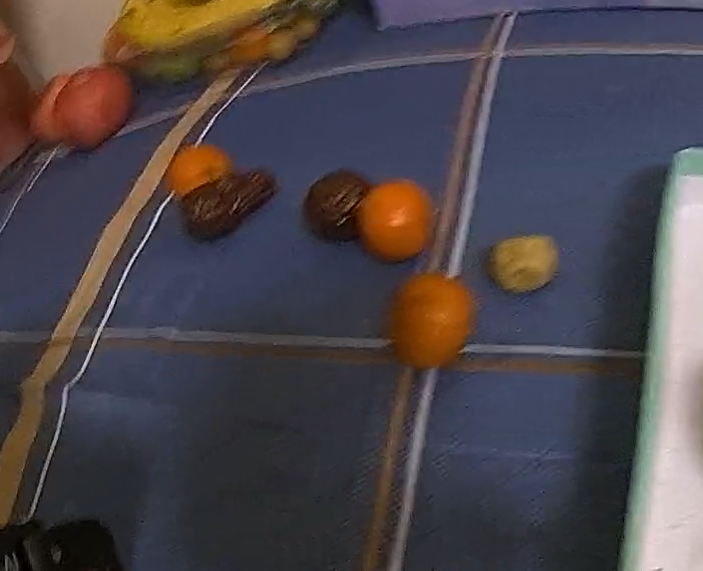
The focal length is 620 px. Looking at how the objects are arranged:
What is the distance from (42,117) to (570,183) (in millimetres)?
496

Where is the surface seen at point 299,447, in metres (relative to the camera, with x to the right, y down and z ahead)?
(-0.021, 0.063, 0.233)

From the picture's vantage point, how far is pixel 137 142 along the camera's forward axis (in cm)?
48.0

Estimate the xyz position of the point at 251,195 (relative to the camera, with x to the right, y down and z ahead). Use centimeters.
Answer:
(-5.5, -5.1, 33.7)

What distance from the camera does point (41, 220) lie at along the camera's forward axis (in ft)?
1.540

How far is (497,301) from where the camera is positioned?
245mm

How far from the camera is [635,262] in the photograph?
0.764 ft

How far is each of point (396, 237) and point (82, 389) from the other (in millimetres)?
186

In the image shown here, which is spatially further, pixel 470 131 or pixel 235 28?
pixel 235 28

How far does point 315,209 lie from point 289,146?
3.89 inches

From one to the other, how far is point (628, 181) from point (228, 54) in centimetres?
35.9

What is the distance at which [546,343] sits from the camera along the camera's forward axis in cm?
22.4

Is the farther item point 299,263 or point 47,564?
point 299,263

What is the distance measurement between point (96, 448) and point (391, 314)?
0.163 m

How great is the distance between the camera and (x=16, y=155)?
57.4cm

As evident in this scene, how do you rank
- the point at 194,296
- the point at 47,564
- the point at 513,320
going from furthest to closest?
the point at 194,296 → the point at 513,320 → the point at 47,564

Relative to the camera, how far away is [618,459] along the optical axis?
185 mm

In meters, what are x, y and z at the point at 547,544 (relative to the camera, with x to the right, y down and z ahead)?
(0.062, 0.081, 0.175)

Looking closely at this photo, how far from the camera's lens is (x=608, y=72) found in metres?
0.323

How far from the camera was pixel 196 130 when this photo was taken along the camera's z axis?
1.456 ft

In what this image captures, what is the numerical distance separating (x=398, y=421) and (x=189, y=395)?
0.105m

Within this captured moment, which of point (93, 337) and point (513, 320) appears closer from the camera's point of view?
point (513, 320)

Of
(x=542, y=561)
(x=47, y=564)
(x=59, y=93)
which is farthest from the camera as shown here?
(x=59, y=93)
